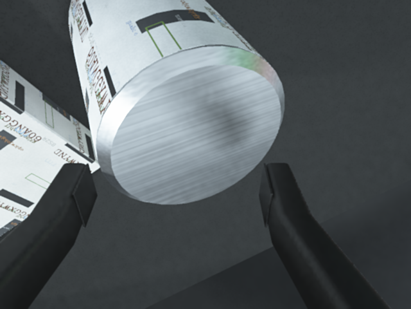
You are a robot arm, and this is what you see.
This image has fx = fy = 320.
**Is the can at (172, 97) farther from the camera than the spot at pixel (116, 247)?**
No

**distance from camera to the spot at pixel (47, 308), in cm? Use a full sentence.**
From the viewpoint of this photo, the spot at pixel (47, 308) is 37.6 cm away.

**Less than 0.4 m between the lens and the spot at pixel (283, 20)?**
Yes

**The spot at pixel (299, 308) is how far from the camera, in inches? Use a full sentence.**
In camera coordinates, the spot at pixel (299, 308) has a depth of 20.6 in.

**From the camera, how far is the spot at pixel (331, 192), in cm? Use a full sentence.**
The spot at pixel (331, 192) has a depth from the camera of 45.1 cm.

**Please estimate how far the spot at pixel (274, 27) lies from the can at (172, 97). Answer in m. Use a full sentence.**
The real-world distance between the spot at pixel (274, 27) and the can at (172, 97) is approximately 0.159 m.

